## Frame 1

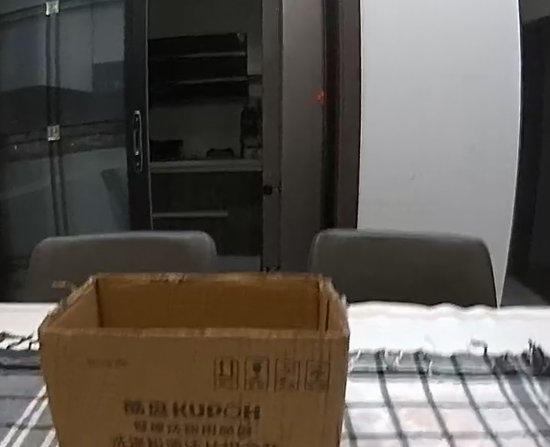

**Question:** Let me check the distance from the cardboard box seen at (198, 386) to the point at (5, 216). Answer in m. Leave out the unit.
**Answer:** 1.74

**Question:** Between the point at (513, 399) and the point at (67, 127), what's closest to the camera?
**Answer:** point at (513, 399)

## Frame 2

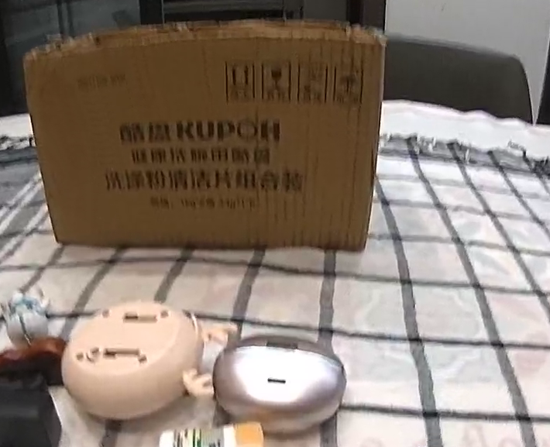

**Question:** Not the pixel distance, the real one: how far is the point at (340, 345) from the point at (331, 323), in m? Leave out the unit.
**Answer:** 0.02

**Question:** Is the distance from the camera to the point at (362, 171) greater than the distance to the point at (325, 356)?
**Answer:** Yep

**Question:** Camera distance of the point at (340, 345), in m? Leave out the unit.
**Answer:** 0.26

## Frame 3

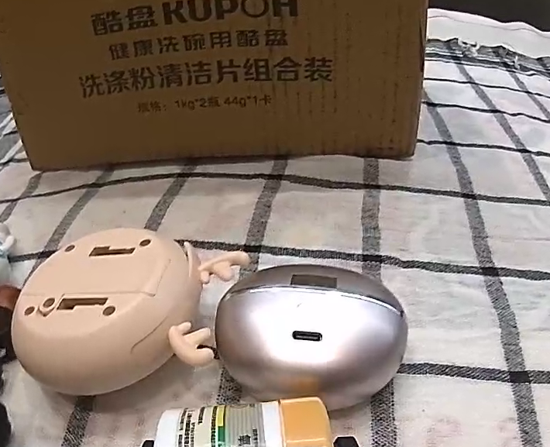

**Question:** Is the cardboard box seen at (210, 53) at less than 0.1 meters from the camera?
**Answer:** Nope

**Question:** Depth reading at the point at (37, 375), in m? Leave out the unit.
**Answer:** 0.14

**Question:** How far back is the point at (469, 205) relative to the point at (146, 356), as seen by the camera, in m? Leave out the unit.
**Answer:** 0.10

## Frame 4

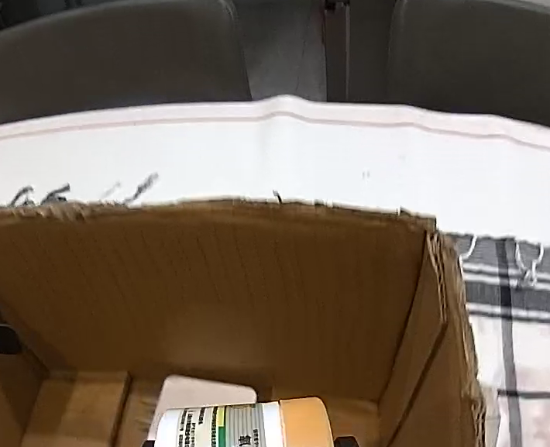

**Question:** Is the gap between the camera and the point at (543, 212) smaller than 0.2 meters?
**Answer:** Nope

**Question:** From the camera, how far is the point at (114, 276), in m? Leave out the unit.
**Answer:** 0.20

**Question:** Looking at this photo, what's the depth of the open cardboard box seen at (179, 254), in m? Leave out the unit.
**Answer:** 0.19

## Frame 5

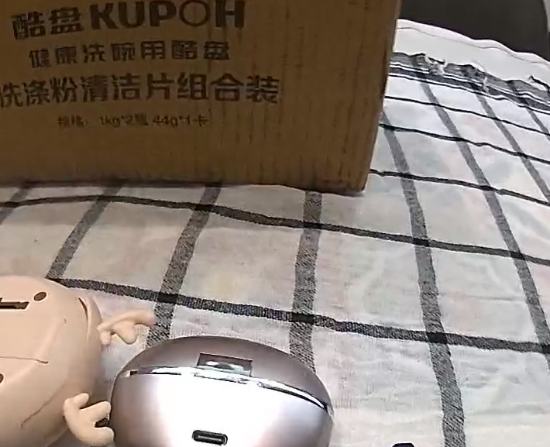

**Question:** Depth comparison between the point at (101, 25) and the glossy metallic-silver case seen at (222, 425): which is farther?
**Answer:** point at (101, 25)

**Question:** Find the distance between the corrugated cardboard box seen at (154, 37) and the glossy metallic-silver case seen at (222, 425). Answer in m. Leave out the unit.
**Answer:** 0.16

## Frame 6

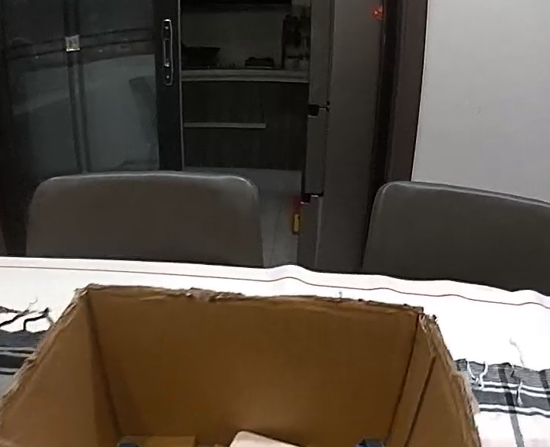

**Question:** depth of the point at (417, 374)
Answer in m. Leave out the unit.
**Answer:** 0.29

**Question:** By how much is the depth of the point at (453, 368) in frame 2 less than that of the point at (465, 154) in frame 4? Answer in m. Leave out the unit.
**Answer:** 0.19

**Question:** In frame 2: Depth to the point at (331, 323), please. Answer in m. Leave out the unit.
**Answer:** 0.28

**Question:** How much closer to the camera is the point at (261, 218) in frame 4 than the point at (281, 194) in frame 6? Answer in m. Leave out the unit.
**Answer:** 2.88

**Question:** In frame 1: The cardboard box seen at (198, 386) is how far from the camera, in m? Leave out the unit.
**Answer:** 0.32

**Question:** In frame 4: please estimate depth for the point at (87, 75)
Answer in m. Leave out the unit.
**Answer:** 0.53

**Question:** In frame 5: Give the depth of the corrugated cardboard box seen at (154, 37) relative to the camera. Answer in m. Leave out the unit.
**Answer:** 0.19

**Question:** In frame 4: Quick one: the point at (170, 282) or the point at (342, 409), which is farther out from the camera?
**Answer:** point at (342, 409)

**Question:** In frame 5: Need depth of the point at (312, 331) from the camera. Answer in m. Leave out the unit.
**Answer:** 0.17

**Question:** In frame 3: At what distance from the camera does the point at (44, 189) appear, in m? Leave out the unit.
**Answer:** 0.27

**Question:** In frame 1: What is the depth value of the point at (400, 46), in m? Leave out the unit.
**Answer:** 1.51

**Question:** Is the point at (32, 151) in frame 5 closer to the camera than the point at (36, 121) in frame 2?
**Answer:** Yep

